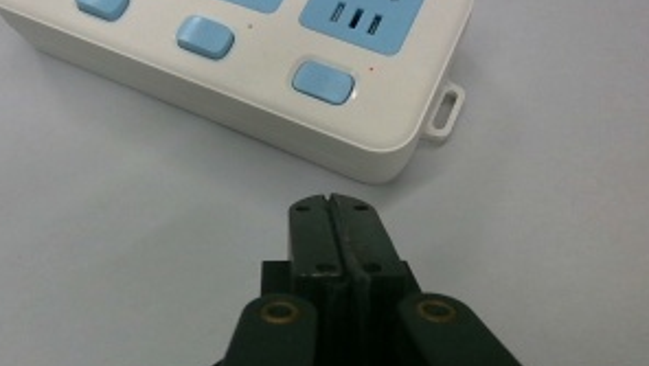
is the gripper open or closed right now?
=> closed
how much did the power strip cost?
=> can't tell from the photo
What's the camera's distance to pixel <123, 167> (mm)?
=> 171mm
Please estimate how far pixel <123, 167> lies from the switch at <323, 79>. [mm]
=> 82mm
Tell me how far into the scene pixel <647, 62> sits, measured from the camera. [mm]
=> 181mm
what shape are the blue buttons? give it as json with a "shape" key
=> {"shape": "rounded rectangle"}
